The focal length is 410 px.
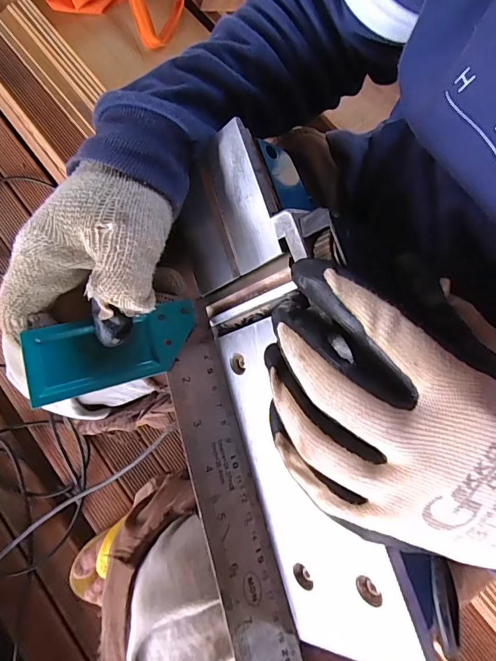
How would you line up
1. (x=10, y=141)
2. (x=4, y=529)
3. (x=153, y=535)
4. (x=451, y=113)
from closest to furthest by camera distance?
(x=451, y=113) → (x=153, y=535) → (x=4, y=529) → (x=10, y=141)

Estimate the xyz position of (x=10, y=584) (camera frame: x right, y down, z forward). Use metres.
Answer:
(-0.371, 0.381, 0.677)

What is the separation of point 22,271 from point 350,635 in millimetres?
243

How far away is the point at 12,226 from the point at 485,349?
81.5cm

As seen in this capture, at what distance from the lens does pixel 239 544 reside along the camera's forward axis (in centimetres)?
25.2

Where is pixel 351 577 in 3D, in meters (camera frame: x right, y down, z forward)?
(0.047, 0.114, 0.227)

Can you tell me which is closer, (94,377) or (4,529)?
(94,377)

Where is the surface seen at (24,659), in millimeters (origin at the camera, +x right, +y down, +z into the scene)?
(-335, 473, 670)

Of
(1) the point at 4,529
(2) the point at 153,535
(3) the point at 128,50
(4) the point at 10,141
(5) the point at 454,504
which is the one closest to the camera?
(5) the point at 454,504

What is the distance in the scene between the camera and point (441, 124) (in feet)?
0.692

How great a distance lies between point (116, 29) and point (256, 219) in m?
0.528

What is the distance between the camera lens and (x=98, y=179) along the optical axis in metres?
0.209

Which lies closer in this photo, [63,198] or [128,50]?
[63,198]

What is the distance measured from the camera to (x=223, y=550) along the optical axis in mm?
247

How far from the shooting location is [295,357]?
185 millimetres

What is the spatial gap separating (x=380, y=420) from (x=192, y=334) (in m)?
0.126

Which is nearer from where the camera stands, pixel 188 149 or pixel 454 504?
pixel 454 504

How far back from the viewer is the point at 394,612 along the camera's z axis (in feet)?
0.706

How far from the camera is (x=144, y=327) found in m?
0.242

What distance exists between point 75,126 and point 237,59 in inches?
21.11

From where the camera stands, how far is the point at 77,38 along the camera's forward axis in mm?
513

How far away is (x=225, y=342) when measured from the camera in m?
0.263

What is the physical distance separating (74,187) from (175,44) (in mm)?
469
